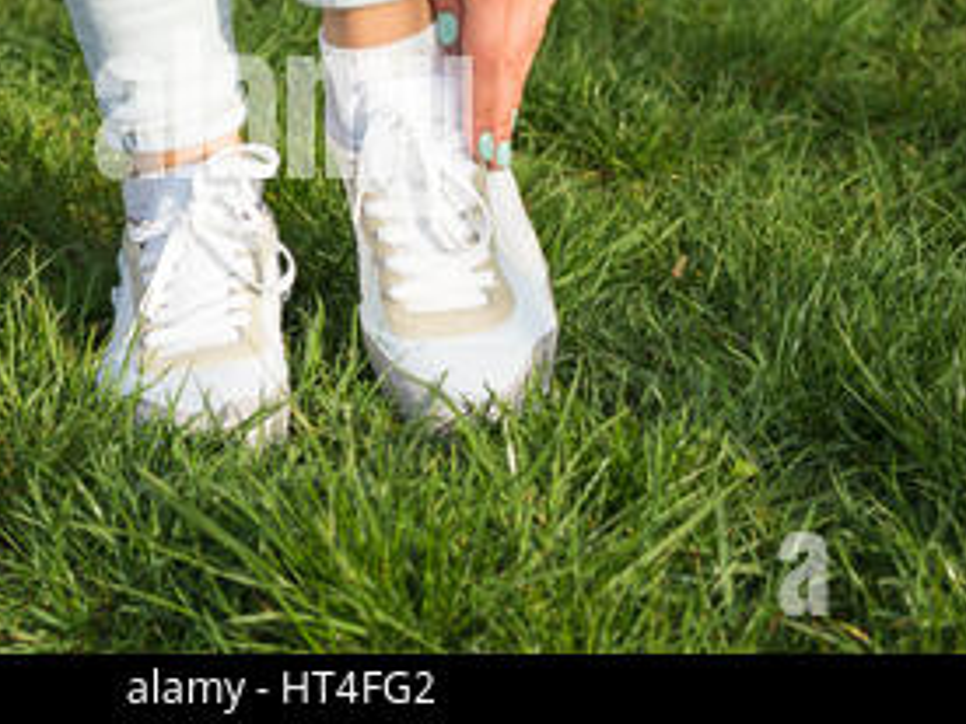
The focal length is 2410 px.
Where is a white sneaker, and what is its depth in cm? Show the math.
Pixel: (442, 260)
Opposite edges: (383, 89), (491, 414)
Span in the image = √((491 - 383)² + (414 - 89)²) = 342 px
True span ≈ 18.5 cm
Depth = focal length · true span / span in the image = 2410 · 18.5 / 342 = 130.4 cm
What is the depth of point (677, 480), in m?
1.198
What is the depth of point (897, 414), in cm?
123.9
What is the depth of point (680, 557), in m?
1.172
